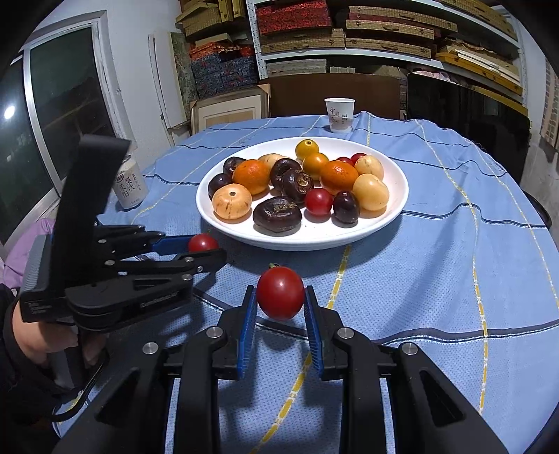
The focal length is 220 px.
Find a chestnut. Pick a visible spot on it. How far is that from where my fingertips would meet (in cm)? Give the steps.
Where the fingertips would meet: pixel (282, 297), depth ≈ 12.9 cm
Chestnut: pixel (278, 213), depth ≈ 20.3 cm
Ahead = object depth - fingertip depth = 20.3 - 12.9 = 7.4 cm
Right of the fingertips ≈ -0.3 cm
Down from the fingertips ≈ -6.0 cm
Distance = √(ahead² + right² + down²) = √(7.4² + (-0.3)² + (-6.0)²) = 9.5 cm
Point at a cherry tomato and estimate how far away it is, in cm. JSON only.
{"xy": [280, 289], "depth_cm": 11.1}
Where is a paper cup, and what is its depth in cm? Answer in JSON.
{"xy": [338, 108], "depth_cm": 41.2}
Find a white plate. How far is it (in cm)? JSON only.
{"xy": [299, 241], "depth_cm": 16.0}
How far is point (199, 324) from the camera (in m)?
0.159
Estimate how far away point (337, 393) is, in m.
0.108
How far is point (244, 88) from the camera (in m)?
1.257
